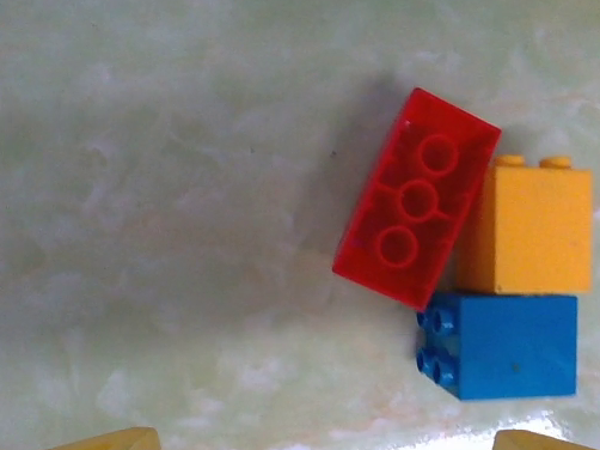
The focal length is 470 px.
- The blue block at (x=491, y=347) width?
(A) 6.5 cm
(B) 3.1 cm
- B
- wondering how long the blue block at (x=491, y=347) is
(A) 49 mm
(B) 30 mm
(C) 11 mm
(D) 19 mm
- A
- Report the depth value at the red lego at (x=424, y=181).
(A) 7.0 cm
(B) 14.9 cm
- B
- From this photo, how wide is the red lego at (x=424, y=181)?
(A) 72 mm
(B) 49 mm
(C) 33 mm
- C
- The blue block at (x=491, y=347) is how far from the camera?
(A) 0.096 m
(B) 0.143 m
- B
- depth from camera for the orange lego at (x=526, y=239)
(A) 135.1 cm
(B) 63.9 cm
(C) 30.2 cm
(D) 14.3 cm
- D
